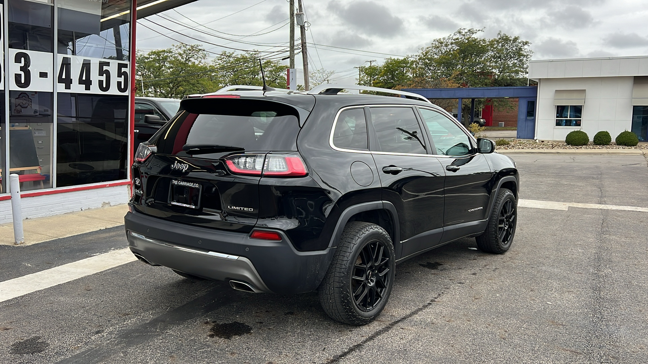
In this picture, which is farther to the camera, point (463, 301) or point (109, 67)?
point (109, 67)

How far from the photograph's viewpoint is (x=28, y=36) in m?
7.76

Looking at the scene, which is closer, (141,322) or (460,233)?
(141,322)

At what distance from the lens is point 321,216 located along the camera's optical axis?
3.47m

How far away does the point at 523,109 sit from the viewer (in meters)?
37.0

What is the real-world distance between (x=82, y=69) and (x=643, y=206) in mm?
9960

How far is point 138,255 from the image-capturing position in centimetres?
396

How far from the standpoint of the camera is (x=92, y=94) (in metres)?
8.66

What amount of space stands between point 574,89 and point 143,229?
35259mm

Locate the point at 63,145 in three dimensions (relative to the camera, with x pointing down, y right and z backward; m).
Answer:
(-0.59, -4.20, -8.38)

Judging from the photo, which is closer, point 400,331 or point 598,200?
point 400,331

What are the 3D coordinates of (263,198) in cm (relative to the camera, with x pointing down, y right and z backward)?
(11, -39, -334)

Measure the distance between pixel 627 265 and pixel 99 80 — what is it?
8.10 metres

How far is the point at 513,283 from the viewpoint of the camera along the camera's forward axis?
4922mm

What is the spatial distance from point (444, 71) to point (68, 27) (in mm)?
56817

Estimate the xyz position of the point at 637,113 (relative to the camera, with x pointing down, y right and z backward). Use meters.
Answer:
(-4.35, 19.83, -32.91)

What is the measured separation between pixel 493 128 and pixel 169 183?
66.9 metres

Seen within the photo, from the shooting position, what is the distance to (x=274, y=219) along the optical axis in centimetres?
334

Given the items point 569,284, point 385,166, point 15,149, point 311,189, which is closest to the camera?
point 311,189

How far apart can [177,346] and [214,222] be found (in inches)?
34.1

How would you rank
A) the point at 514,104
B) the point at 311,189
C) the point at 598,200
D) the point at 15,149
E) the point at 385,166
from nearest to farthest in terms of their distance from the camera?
the point at 311,189, the point at 385,166, the point at 15,149, the point at 598,200, the point at 514,104

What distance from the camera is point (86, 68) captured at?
28.0ft

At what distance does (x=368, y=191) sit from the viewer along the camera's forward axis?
3.81 m
